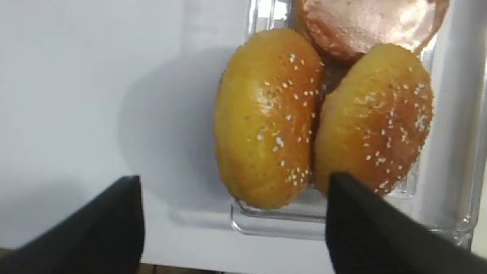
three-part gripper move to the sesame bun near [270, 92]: 2 centimetres to the right; 2 centimetres up; 7 centimetres forward.
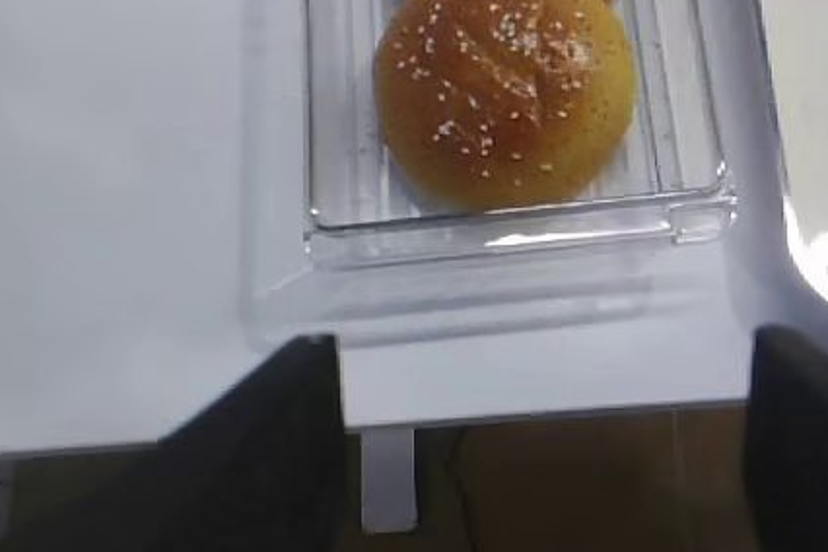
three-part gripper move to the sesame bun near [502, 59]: 1 centimetre to the left; 0 centimetres up; 21 centimetres forward.
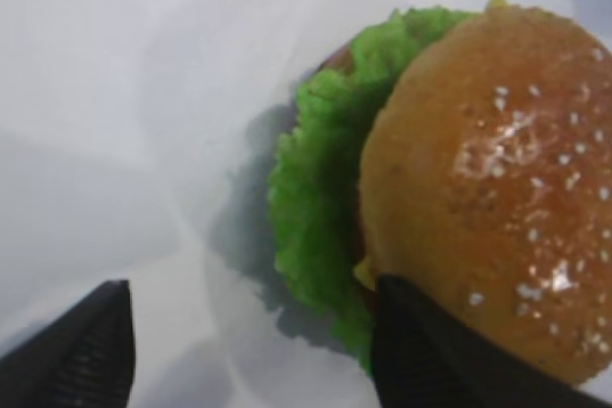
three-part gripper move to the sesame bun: 4 centimetres to the right; 4 centimetres up; 0 centimetres back.
